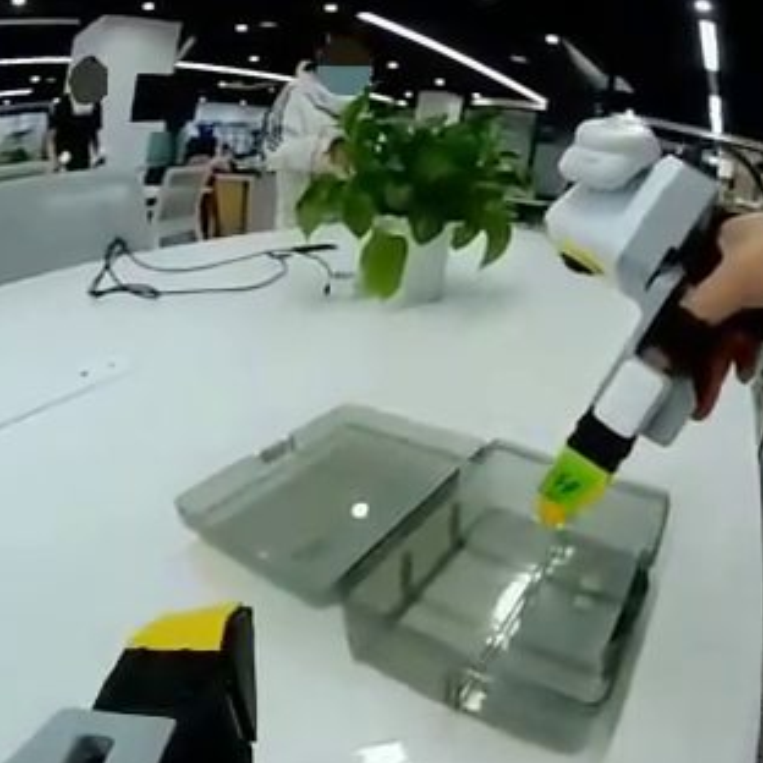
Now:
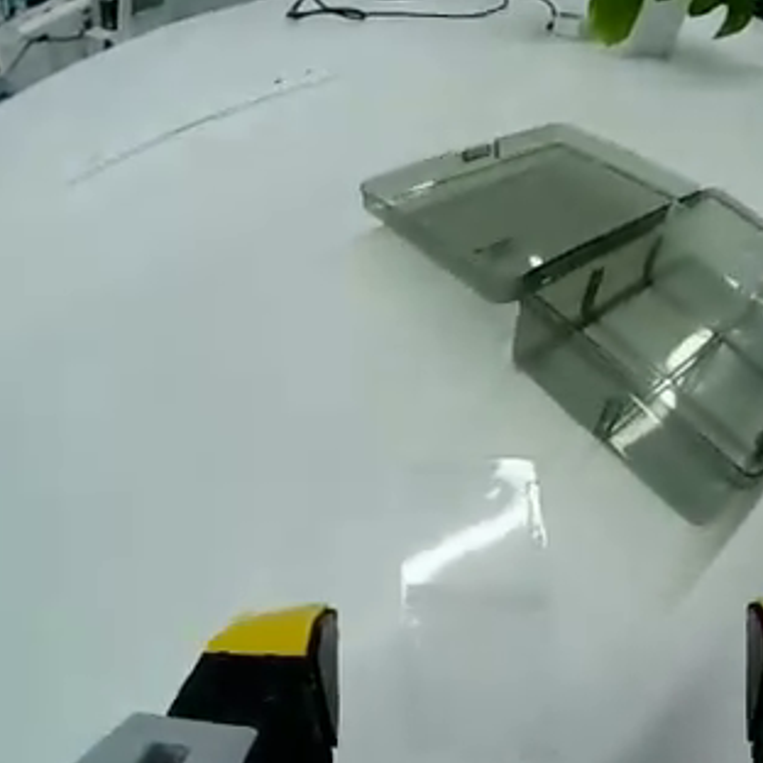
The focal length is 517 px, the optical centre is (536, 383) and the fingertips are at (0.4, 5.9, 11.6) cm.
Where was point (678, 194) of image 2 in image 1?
[467, 454]
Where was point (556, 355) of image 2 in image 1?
[387, 645]
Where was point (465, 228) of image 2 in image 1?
[278, 533]
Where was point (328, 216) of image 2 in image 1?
[146, 530]
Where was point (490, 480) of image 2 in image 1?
out of view
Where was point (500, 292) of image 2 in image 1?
[320, 598]
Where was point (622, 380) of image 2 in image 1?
[451, 656]
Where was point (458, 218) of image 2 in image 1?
[269, 523]
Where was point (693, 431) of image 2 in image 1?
[534, 685]
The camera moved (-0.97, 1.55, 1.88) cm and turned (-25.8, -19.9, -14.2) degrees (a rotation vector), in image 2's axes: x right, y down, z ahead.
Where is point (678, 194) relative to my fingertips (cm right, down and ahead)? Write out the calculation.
Match in image 1: (467, 454)
Lens distortion: too large to triangulate
Depth by eye ~ 29.1 cm
Right of the camera ~ 8.6 cm
Down from the camera ~ -11.5 cm
From the fingertips = (right, down, depth) - fingertips = (8.6, -11.5, 29.1) - (0.4, 5.9, 11.6) = (8.2, -17.4, 17.5) cm
If I closed now, would that point be between the fingertips? no
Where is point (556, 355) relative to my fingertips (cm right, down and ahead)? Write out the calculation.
Match in image 1: (387, 645)
Lens distortion: too large to triangulate
Depth by eye ~ 20.1 cm
Right of the camera = (x - centre x) * depth / focal length = (556 - 536) * 20.1 / 517 = 0.8 cm
Down from the camera = (y - centre y) * depth / focal length = (355 - 383) * 20.1 / 517 = -1.1 cm
From the fingertips = (right, down, depth) - fingertips = (0.8, -1.1, 20.1) - (0.4, 5.9, 11.6) = (0.4, -7.0, 8.5) cm
If I closed now, would that point be between the fingertips? no
